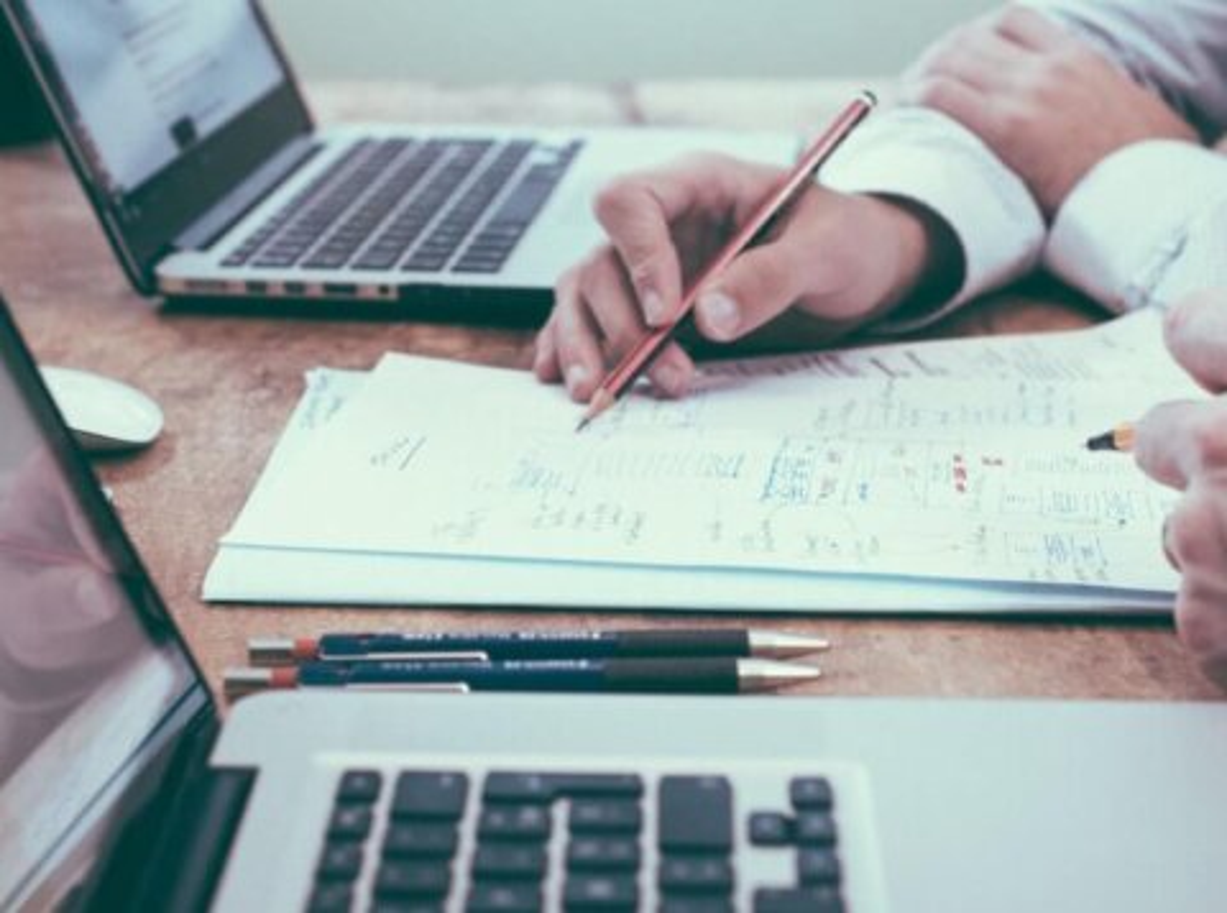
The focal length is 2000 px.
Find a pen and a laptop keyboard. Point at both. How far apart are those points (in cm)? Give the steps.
Pen: at (527, 673), depth ~ 49.2 cm
Laptop keyboard: at (578, 842), depth ~ 42.3 cm
Difference in the image plane ~ 3.1 cm
Depth difference = 49.2 - 42.3 = 6.9 cm
Straight-line distance = sqrt(difference in the image plane**2 + depth difference**2) = sqrt(3.1**2 + 6.9**2) = 7.6 cm
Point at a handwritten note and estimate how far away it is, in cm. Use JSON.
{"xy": [740, 471], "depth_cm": 58.1}
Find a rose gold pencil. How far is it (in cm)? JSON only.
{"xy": [729, 254], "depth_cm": 64.5}
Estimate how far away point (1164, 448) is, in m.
0.517
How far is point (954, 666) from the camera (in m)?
0.511
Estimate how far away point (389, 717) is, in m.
0.460
